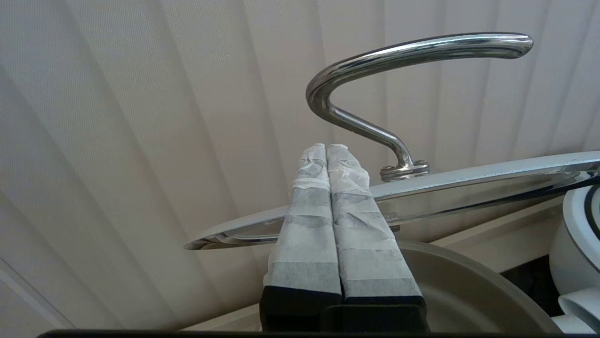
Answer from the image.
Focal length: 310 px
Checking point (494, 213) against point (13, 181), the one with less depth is point (13, 181).
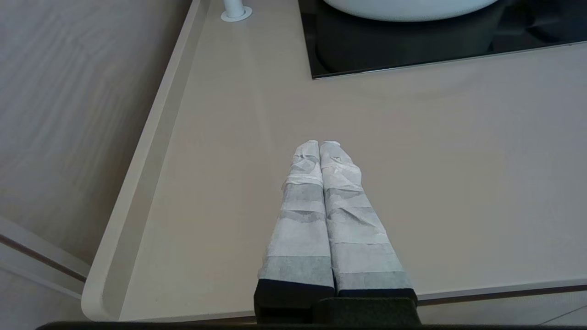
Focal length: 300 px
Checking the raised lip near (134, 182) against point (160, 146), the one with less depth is the raised lip near (134, 182).
